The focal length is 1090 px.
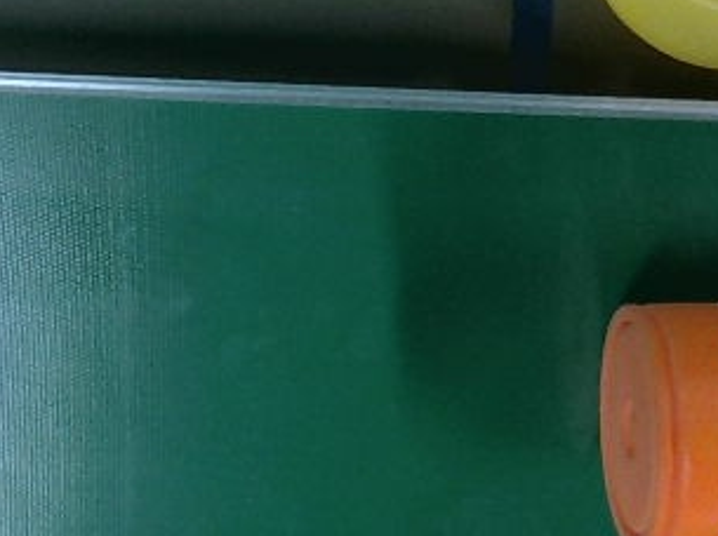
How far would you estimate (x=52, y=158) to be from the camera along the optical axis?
8.24 inches

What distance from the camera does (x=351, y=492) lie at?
22.6cm

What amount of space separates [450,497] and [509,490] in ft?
0.040

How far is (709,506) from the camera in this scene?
0.613ft

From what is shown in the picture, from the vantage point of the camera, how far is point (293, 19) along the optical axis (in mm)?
271

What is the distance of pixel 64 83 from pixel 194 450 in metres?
0.078

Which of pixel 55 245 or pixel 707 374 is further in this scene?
pixel 55 245

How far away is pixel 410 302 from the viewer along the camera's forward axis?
0.712ft

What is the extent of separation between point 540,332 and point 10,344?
0.106 m

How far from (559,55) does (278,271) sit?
10.3cm

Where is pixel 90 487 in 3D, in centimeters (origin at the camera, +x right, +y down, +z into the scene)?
(-5.5, 4.5, 22.6)

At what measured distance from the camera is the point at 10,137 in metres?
0.208

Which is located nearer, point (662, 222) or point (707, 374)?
point (707, 374)

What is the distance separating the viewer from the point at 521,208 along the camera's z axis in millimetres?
213

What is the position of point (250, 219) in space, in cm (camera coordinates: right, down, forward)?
(-2.1, -0.9, 21.3)

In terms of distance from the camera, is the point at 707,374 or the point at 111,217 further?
the point at 111,217

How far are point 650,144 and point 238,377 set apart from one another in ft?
0.304

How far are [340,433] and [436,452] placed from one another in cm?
2.0

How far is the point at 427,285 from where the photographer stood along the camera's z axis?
21.6 centimetres

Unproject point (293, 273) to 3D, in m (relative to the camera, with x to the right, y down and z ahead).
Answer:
(-0.013, 0.001, 0.215)

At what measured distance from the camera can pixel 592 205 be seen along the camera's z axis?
21.3cm
